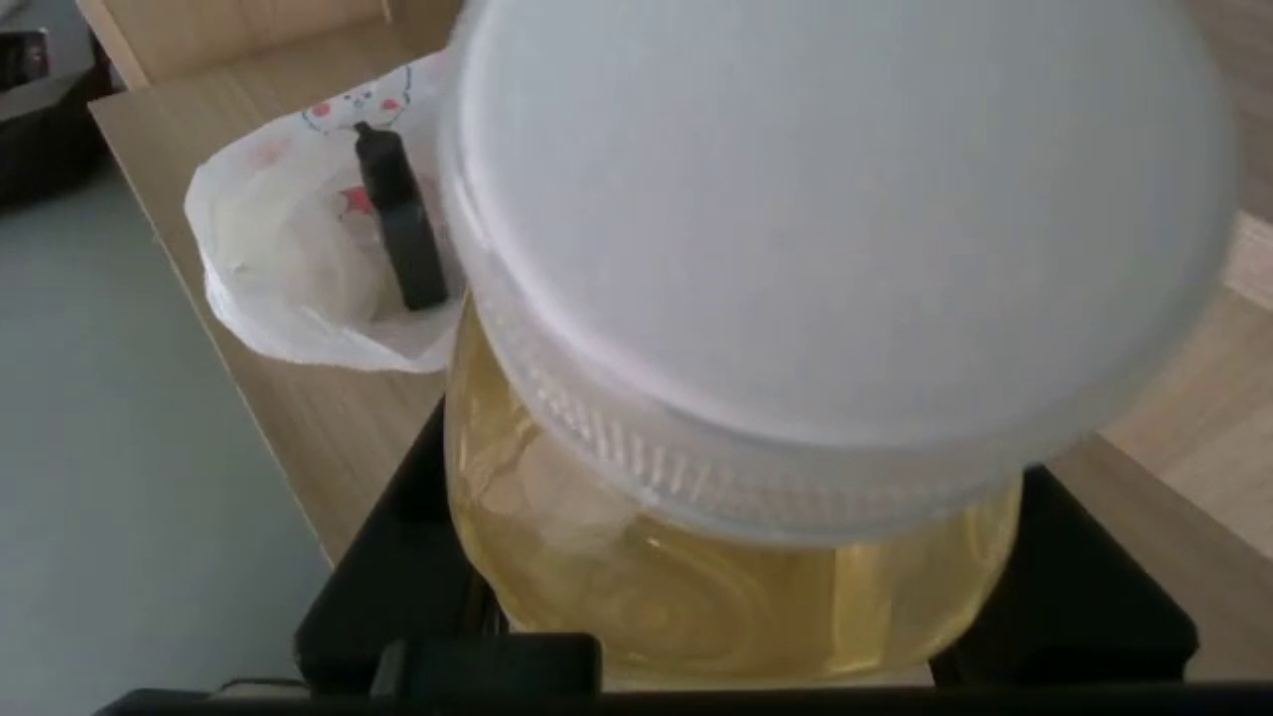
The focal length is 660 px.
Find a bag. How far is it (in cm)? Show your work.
Position in the image: (299, 269)
Edges: (311, 105), (334, 365)
Size in pixels = √((334 - 311)² + (365 - 105)²) = 261 px
True size ≈ 17.0 cm
Distance = focal length × true size / size in pixels = 660 × 17.0 / 261 = 43.0 cm
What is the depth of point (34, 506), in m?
1.087
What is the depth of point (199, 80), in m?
0.707
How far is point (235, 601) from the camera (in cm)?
101.6
